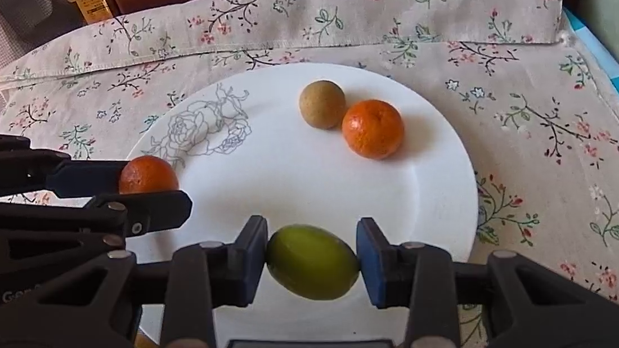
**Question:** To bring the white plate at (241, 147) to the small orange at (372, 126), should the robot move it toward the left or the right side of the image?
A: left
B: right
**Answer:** B

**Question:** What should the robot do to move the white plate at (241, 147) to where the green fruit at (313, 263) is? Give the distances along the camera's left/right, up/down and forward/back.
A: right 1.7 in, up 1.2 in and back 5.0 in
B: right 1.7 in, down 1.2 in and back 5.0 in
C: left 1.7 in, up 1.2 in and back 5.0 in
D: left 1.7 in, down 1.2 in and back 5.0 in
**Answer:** B

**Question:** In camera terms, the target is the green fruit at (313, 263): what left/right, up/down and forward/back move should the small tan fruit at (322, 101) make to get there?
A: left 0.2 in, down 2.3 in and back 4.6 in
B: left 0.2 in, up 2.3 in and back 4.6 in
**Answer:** A

